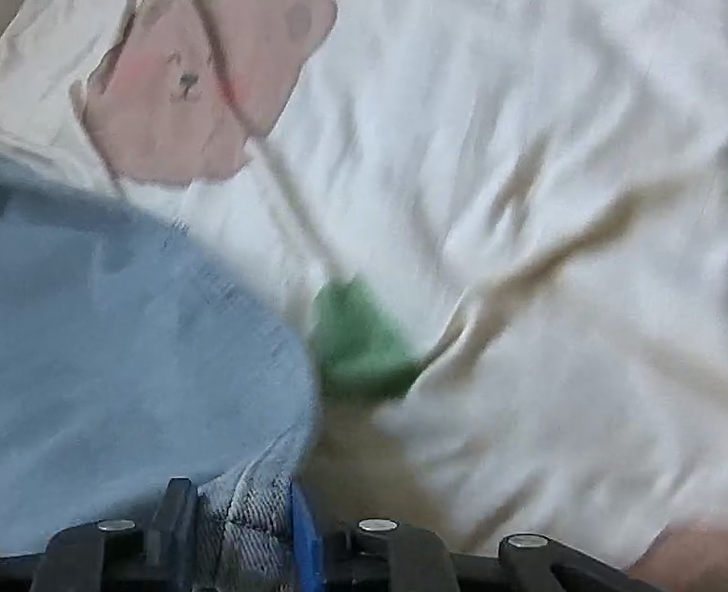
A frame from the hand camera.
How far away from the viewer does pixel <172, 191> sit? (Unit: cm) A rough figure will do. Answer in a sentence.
Pixel <172, 191> appears at a camera distance of 41 centimetres.
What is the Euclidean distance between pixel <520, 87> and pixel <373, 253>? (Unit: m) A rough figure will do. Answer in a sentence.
Taking depth into account, pixel <520, 87> and pixel <373, 253> are 0.12 metres apart.
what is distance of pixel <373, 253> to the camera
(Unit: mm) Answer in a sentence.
The camera sees pixel <373, 253> at a depth of 331 millimetres.
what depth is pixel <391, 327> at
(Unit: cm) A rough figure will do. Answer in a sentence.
The camera sees pixel <391, 327> at a depth of 31 centimetres.
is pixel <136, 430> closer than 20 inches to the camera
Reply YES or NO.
YES
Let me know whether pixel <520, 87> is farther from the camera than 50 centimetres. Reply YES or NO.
NO
